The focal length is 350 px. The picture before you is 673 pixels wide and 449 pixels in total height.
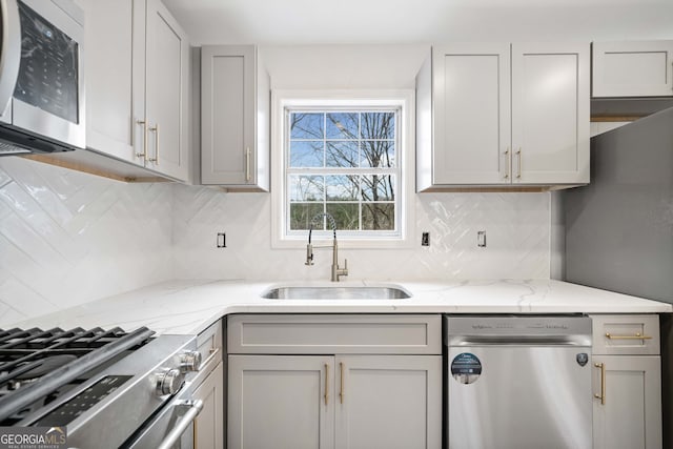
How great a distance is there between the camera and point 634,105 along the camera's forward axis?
213 centimetres

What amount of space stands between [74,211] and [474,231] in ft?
7.32

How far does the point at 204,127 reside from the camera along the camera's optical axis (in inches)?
79.2

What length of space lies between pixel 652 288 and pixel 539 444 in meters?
0.91

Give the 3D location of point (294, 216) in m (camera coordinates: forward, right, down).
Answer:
(2.54, -0.30, -0.06)

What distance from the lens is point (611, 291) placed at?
1909 mm

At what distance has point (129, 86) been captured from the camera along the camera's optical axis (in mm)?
1391

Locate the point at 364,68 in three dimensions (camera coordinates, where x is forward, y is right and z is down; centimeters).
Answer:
(238, 19, -105)

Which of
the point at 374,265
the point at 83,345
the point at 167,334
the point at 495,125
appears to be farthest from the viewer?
the point at 374,265

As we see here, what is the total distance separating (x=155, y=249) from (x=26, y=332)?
116 cm

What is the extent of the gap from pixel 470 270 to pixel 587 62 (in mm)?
1368

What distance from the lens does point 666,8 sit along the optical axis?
6.37ft

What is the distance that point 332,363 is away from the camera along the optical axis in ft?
5.43

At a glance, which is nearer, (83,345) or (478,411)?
(83,345)

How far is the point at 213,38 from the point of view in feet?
7.45

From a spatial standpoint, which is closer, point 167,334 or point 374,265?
point 167,334

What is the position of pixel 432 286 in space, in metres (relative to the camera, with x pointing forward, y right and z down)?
(2.09, 0.57, 0.37)

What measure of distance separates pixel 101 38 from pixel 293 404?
1.66 m

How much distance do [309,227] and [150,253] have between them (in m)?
1.02

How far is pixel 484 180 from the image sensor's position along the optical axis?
1977 mm

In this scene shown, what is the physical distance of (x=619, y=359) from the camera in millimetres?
1622

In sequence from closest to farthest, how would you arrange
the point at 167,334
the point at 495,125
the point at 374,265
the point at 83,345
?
the point at 83,345 < the point at 167,334 < the point at 495,125 < the point at 374,265
